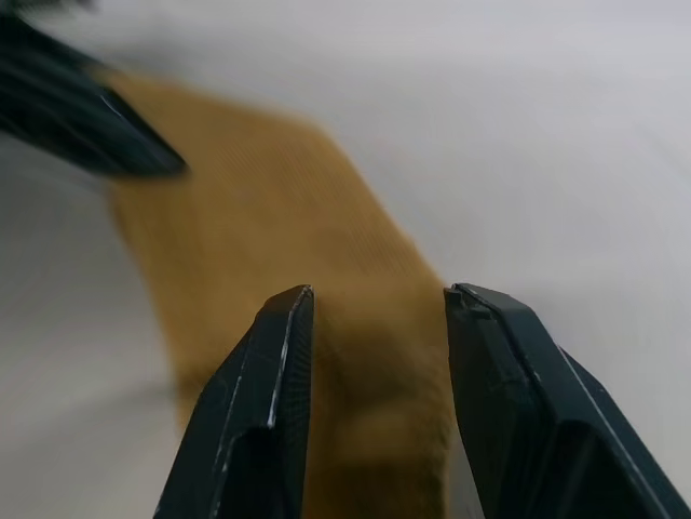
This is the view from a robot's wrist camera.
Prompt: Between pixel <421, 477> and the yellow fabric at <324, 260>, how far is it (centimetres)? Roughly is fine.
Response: About 6 centimetres.

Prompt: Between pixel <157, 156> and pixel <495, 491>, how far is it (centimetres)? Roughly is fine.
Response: About 12 centimetres.

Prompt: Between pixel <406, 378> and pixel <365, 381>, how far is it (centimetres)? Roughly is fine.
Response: About 1 centimetre.

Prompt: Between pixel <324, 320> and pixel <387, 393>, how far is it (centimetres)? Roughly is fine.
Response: About 2 centimetres.

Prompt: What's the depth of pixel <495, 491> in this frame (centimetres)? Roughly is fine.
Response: About 7 centimetres.

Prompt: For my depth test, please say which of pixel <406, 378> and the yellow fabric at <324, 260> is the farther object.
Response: The yellow fabric at <324, 260>.

